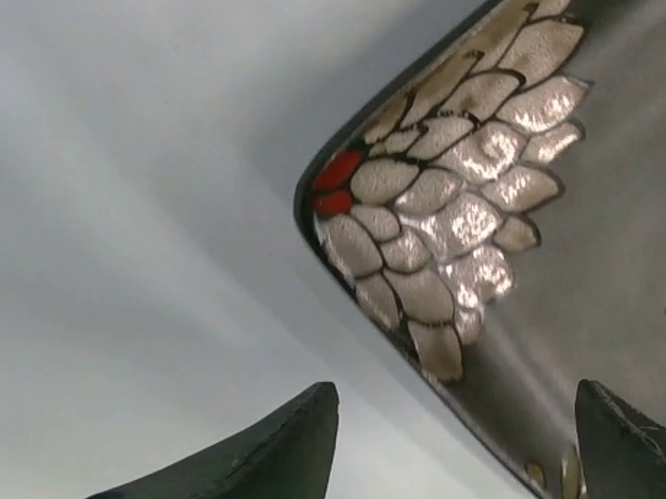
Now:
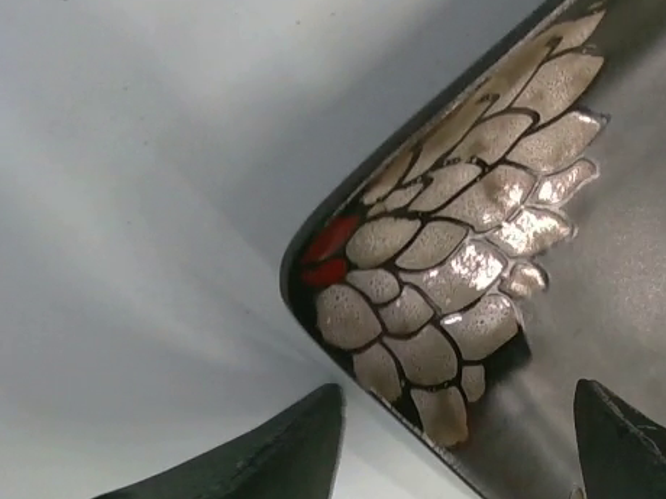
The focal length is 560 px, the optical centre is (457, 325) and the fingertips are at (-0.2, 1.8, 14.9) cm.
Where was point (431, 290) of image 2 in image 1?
[428, 234]
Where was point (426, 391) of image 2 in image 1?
[422, 326]
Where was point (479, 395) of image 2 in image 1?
[474, 339]
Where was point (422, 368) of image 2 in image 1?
[419, 304]
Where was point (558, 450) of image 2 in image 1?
[552, 402]
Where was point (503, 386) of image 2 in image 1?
[497, 334]
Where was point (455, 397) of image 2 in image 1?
[450, 336]
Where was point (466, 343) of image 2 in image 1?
[462, 289]
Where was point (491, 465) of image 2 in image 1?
[485, 407]
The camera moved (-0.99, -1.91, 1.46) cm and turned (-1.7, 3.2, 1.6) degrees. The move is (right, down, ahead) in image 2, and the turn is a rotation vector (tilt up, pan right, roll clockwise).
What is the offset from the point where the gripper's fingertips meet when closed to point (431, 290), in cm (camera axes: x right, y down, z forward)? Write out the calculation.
Same point in image 1: (428, 234)
Lens distortion: small
With the camera's turn undone = (428, 234) rotated by (1.7, -3.2, -1.6) degrees = (393, 218)
Shift in y = 218 - 290 = -72 px
Pixels from centre = 218 - 325 = -107 px
Depth = (focal length * move down - pixels from centre * move ahead) / shift = (560 * (-1.91) - (-107) * 1.46) / (-72) = (-1069.6 - (-156.22)) / (-72) = -913.38 / (-72) = 12.7 cm
Right of the camera = (x - centre x) * depth / focal length = (431 - 457) * 12.7 / 560 = -0.6 cm
Down from the camera = (y - centre y) * depth / focal length = (290 - 325) * 12.7 / 560 = -0.8 cm
From the fingertips = (right, down, depth) - fingertips = (-0.6, -0.8, 12.7) - (-0.2, 1.8, 14.9) = (-0.4, -2.6, -2.2) cm
Between the fingers? no
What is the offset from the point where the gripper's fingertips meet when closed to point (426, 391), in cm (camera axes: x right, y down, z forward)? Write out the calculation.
Same point in image 1: (422, 326)
Lens distortion: small
With the camera's turn undone = (422, 326) rotated by (1.7, -3.2, -1.6) degrees = (390, 311)
Shift in y = 311 - 391 = -80 px
Pixels from centre = 311 - 325 = -14 px
Depth = (focal length * move down - pixels from centre * move ahead) / shift = (560 * (-1.91) - (-14) * 1.46) / (-80) = (-1069.6 - (-20.44)) / (-80) = -1049.16 / (-80) = 13.1 cm
Right of the camera = (x - centre x) * depth / focal length = (426 - 457) * 13.1 / 560 = -0.7 cm
Down from the camera = (y - centre y) * depth / focal length = (391 - 325) * 13.1 / 560 = 1.5 cm
From the fingertips = (right, down, depth) - fingertips = (-0.7, 1.5, 13.1) - (-0.2, 1.8, 14.9) = (-0.5, -0.3, -1.8) cm
Between the fingers? maybe
